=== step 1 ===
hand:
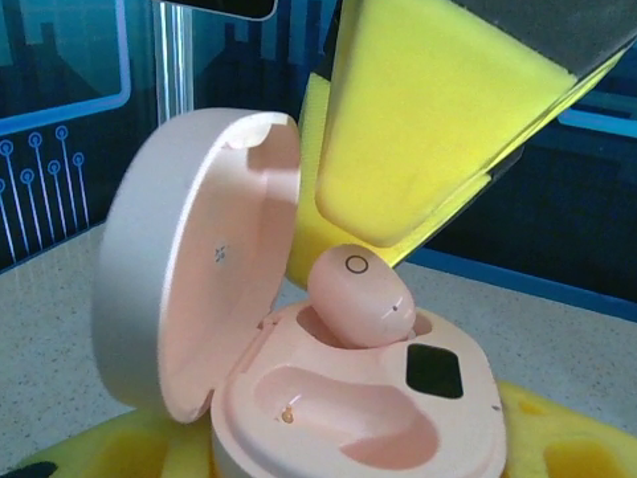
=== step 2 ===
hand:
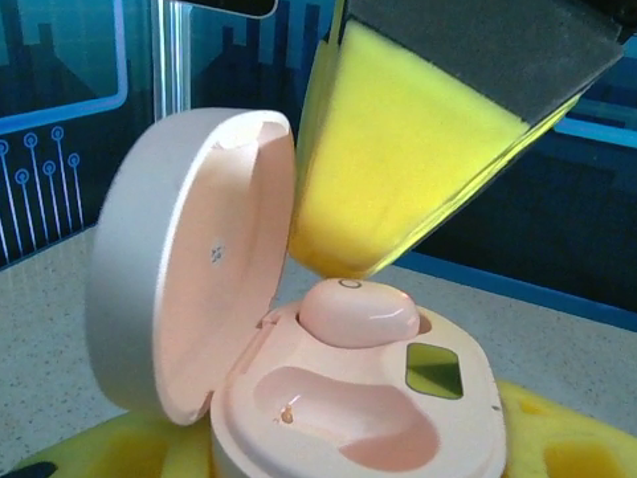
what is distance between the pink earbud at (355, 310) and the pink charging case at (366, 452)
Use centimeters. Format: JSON {"result_cm": 2.4}
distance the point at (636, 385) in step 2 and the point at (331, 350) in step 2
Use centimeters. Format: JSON {"result_cm": 54.0}
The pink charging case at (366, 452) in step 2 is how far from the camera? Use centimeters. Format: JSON {"result_cm": 6.4}
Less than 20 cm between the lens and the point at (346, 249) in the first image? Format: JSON {"result": true}
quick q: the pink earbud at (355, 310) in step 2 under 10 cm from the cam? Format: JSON {"result": true}
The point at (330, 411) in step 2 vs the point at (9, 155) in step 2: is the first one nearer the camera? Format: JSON {"result": true}
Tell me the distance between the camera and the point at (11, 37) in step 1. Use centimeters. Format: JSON {"result_cm": 55.3}
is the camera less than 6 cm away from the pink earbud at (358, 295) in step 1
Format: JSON {"result": false}
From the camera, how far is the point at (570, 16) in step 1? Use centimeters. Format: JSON {"result_cm": 7.5}
